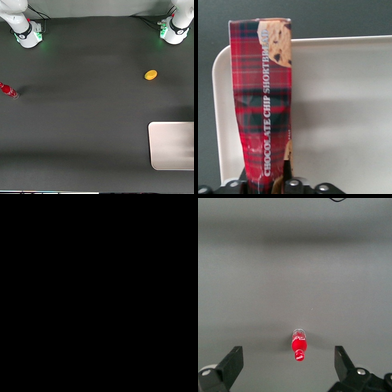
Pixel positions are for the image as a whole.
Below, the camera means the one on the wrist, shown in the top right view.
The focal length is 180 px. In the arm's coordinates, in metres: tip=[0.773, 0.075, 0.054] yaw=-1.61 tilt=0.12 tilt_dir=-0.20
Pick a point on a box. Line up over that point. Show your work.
Box: at (262, 113)
Spot straight below the gripper: (267, 167)
Gap right in the image ≈ 0.001 m
Gap up in the image ≈ 0.053 m
Image right, in the arm's axes = (cos(yaw), sin(yaw)) = (cos(-1.61), sin(-1.61)) = (-0.039, -0.999)
Image up, in the arm's axes = (-sin(yaw), cos(yaw)) = (0.999, -0.039)
Move = gap right · image right + gap up · image up = 0.001 · (-0.039, -0.999) + 0.053 · (0.999, -0.039) = (0.053, -0.003) m
Target = tip + move = (0.773, 0.075) + (0.053, -0.003) = (0.826, 0.072) m
Distance to move = √(0.053² + (-0.003)²) = 0.053 m
Lined up before the move (within 0.02 m)? 0.053 ≥ 0.02, so no
